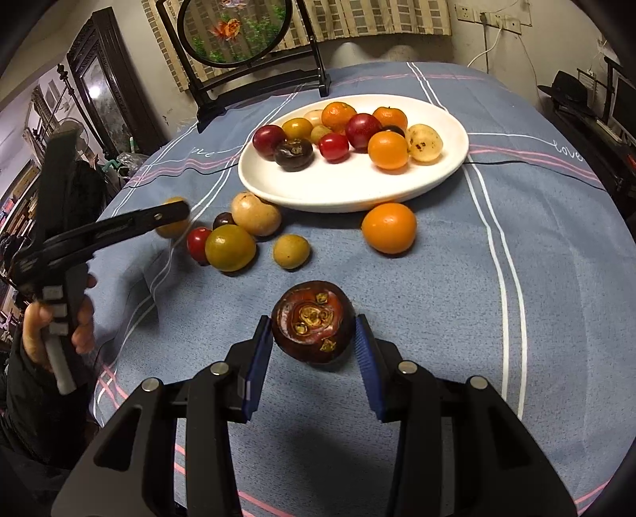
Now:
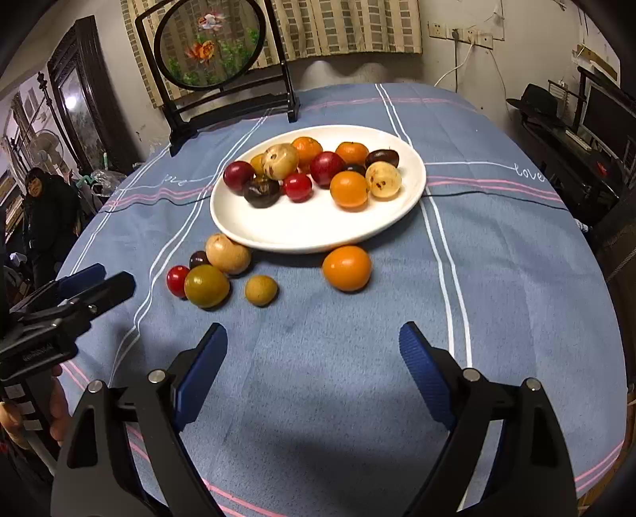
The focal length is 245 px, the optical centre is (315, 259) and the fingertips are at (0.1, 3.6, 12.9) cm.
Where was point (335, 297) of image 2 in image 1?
[375, 260]
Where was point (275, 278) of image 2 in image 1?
[308, 240]
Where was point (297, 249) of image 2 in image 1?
[334, 205]
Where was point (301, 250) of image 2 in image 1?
[338, 207]
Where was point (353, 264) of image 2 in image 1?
[396, 223]
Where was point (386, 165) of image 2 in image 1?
[425, 127]
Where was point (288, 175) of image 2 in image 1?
[323, 136]
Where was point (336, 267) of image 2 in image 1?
[378, 225]
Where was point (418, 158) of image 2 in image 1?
[458, 123]
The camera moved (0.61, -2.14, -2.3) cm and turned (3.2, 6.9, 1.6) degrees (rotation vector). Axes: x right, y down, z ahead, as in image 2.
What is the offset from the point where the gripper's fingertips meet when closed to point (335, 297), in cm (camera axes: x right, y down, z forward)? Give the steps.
In image 1: (375, 260)
Lens distortion: small
With the camera's turn undone = (375, 260) rotated by (-3.2, -6.9, -1.6) degrees = (345, 272)
Shift in y = 272 - 297 = -25 px
Pixels from centre = 272 - 259 = 13 px
Depth = (focal length × move down - pixels from centre × move ahead) / shift = (245 × (-2.14) - 13 × (-2.3)) / (-25) = (-524.3 - (-29.9)) / (-25) = -494.4 / (-25) = 19.8 cm
Right of the camera = (x - centre x) × depth / focal length = (335 - 315) × 19.8 / 245 = 1.6 cm
Down from the camera = (y - centre y) × depth / focal length = (297 - 259) × 19.8 / 245 = 3.1 cm
From the fingertips = (right, down, depth) - fingertips = (1.6, 3.1, 19.8) - (0.1, 3.6, 12.9) = (1.5, -0.5, 6.9) cm
Would closing now pinch that exact spot? no
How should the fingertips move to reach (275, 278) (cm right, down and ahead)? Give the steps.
In image 1: (308, 240)
Lens distortion: small
With the camera's turn undone = (308, 240) rotated by (-3.2, -6.9, -1.6) degrees = (278, 254)
Shift in y = 254 - 278 = -24 px
Pixels from centre = 254 - 259 = -5 px
Depth = (focal length × move down - pixels from centre × move ahead) / shift = (245 × (-2.14) - (-5) × (-2.3)) / (-24) = (-524.3 - 11.5) / (-24) = -535.8 / (-24) = 22.3 cm
Right of the camera = (x - centre x) × depth / focal length = (275 - 315) × 22.3 / 245 = -3.6 cm
Down from the camera = (y - centre y) × depth / focal length = (278 - 259) × 22.3 / 245 = 1.7 cm
From the fingertips = (right, down, depth) - fingertips = (-3.6, 1.7, 22.3) - (0.1, 3.6, 12.9) = (-3.7, -1.9, 9.4) cm
Would closing now pinch that exact spot? no
